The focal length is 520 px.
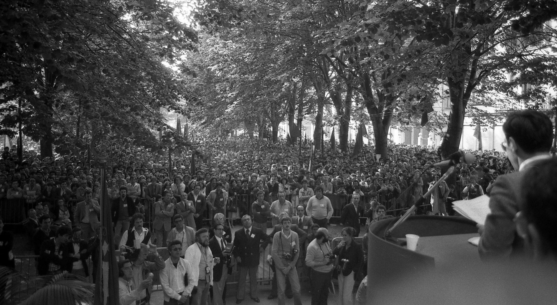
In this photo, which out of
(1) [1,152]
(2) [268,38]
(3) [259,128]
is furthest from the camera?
(3) [259,128]

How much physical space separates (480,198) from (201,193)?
41.3 ft

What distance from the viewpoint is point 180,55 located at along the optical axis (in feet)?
51.0

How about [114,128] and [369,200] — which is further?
[369,200]

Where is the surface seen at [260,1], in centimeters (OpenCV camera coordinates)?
(-80, -675, 2303)

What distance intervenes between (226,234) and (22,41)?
5057 millimetres

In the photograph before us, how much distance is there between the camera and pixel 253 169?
958 inches

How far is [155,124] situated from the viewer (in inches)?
475

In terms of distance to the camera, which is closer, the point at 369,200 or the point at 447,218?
the point at 447,218

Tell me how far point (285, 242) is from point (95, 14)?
6582mm

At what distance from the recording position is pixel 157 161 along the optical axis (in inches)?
1192

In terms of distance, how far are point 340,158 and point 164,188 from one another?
744 inches

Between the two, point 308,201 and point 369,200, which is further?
point 369,200

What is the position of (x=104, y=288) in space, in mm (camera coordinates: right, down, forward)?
(-2185, 1712, 6477)

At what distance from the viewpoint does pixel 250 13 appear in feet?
43.5

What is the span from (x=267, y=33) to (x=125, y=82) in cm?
499

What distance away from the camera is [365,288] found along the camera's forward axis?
5883mm

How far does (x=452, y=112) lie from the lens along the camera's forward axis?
1664 cm

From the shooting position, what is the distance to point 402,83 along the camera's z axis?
13219 mm

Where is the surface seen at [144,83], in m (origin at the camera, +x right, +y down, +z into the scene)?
(-3.32, -1.73, 12.81)

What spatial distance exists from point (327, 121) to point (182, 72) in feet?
86.0

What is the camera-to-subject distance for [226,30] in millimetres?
18281

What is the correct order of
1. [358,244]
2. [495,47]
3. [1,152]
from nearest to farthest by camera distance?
[358,244], [495,47], [1,152]
